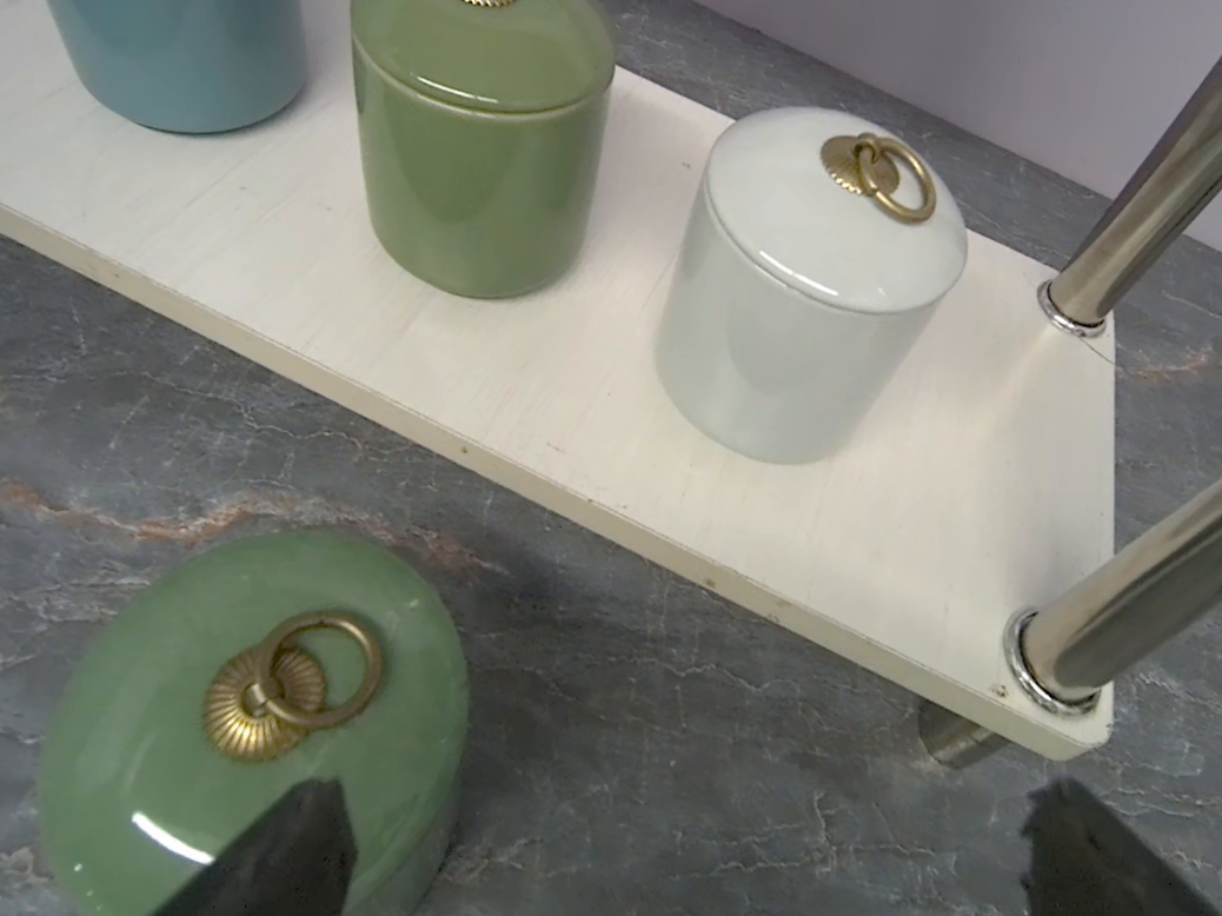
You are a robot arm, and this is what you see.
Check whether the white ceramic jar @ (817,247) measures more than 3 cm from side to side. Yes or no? yes
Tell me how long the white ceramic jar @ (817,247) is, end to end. roughly 9.8 cm
